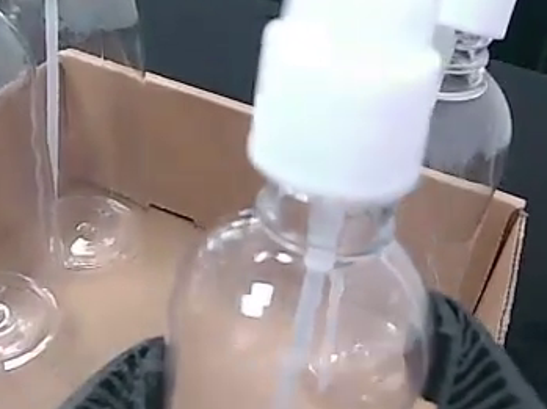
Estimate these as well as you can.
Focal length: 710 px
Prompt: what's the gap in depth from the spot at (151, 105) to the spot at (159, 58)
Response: Around 9.3 cm

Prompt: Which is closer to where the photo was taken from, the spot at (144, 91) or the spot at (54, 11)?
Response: The spot at (54, 11)

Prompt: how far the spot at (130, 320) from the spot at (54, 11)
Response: Around 8.7 cm

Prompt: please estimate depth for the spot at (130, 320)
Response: Around 20.7 cm

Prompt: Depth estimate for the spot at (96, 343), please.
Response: Around 20.0 cm

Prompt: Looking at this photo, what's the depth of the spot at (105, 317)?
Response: Around 20.8 cm

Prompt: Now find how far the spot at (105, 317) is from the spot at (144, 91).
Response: Around 6.7 cm

